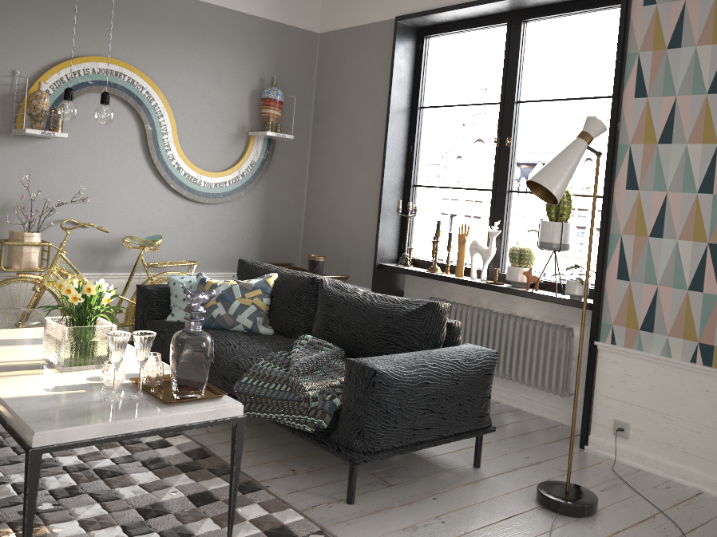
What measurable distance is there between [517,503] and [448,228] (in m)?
42.7

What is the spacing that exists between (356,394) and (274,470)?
0.63 metres

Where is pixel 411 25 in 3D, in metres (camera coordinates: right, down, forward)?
(0.40, -1.81, 5.15)

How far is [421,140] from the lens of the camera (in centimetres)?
542

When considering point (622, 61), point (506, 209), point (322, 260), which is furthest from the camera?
point (322, 260)

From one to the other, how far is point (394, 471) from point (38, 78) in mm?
3240

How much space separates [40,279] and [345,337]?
86.9 inches

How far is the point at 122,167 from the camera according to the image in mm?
4860

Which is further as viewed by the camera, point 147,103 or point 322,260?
point 322,260

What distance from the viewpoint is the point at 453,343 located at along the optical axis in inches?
143

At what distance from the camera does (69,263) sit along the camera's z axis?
452 cm

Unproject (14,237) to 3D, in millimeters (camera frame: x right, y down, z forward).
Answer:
(-2096, -189, 4254)

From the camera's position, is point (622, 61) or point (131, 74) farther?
point (131, 74)

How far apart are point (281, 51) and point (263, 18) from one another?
0.96 feet

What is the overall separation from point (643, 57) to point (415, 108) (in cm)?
187

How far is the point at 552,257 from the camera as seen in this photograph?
131 feet

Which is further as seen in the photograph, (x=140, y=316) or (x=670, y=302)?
(x=140, y=316)

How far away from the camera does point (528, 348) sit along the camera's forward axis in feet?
14.8

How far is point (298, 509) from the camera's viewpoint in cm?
291

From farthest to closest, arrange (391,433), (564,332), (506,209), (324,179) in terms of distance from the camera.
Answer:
(324,179) > (506,209) > (564,332) > (391,433)

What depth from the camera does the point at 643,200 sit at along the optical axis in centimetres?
375

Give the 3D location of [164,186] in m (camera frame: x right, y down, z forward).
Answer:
(-1.41, -0.60, 5.09)

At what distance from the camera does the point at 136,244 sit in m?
5.01
